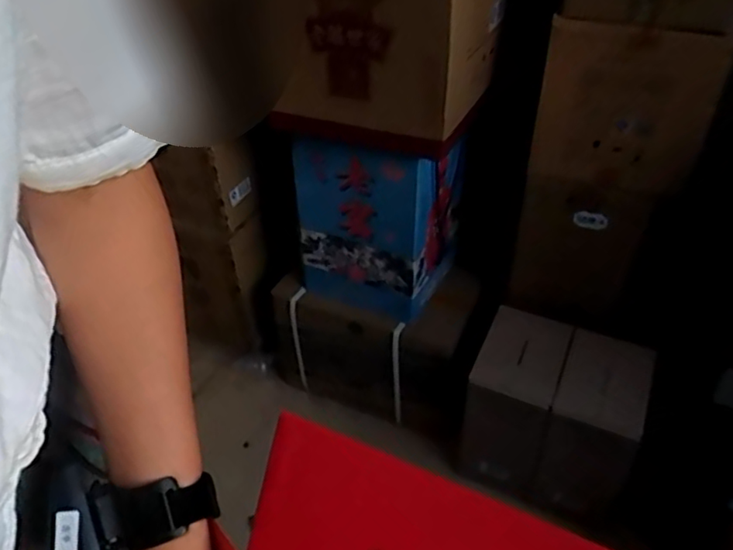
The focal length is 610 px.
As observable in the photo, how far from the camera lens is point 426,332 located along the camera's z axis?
1390mm

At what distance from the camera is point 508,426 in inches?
48.80

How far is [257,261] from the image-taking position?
145.8 cm

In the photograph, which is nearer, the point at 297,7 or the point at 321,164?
the point at 297,7

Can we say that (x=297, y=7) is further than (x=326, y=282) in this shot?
No

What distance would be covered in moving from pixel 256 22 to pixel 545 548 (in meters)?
0.932

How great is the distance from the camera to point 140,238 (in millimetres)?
360

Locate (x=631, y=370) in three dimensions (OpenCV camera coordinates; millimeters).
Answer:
(524, 189, 1212)

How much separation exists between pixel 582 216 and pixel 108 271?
3.789ft

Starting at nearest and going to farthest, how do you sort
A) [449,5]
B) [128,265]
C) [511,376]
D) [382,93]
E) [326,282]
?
[128,265]
[449,5]
[382,93]
[511,376]
[326,282]

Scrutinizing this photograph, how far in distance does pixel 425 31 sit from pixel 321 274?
667 millimetres

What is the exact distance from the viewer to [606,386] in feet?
3.862

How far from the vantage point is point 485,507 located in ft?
1.262

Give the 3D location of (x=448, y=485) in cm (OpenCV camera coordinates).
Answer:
(5.3, 13.6, 39.7)

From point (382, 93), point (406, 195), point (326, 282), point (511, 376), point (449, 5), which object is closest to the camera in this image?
point (449, 5)

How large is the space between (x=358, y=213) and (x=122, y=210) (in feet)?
2.864

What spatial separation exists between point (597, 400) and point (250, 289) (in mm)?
811

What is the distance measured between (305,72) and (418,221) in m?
0.334

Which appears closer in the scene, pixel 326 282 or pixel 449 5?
pixel 449 5

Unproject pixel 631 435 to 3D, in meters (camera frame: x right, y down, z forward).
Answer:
(0.483, 0.293, 1.117)

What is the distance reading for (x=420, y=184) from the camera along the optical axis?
1.090 m

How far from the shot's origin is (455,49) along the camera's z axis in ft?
2.725

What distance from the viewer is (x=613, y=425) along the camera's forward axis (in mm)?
1129
